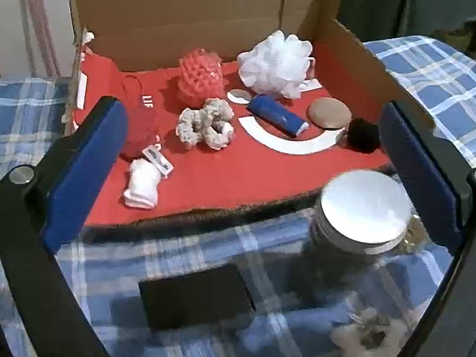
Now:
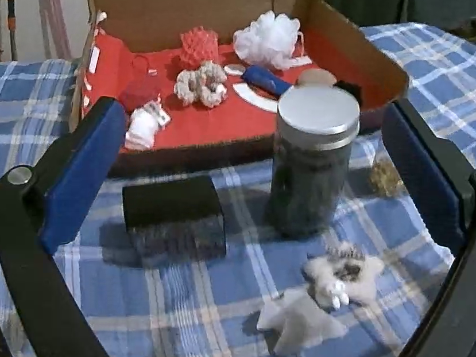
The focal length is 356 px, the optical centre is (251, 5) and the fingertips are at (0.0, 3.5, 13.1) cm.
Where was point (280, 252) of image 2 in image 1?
[304, 321]
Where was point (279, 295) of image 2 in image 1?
out of view
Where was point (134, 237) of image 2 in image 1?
[150, 315]
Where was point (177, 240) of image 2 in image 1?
[197, 316]
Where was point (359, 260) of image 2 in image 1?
[384, 326]
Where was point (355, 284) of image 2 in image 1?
[380, 350]
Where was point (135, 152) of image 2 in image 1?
[137, 211]
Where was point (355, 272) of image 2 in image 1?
[380, 338]
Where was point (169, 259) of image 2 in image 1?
[189, 333]
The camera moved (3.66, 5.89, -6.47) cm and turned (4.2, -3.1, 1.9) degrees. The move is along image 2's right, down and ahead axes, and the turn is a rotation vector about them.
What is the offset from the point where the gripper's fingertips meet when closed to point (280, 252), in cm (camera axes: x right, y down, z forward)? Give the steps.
Same point in image 1: (304, 321)
Lens distortion: too large to triangulate
Depth by eye ≈ 23.5 cm
Right of the camera ≈ 2.3 cm
Down from the camera ≈ 19.9 cm
From the fingertips = (right, down, depth) - fingertips = (2.3, 19.9, 23.5) - (0.0, 3.5, 13.1) = (2.3, 16.4, 10.4) cm
Would closing now pinch that exact spot? no
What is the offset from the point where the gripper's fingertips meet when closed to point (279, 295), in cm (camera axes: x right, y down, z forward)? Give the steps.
Same point in image 1: out of view, so can't triangulate
Depth by eye ≈ 19.4 cm
Right of the camera ≈ 2.1 cm
Down from the camera ≈ 21.2 cm
From the fingertips = (right, down, depth) - fingertips = (2.1, 21.2, 19.4) - (0.0, 3.5, 13.1) = (2.1, 17.7, 6.3) cm
Would closing now pinch that exact spot? no
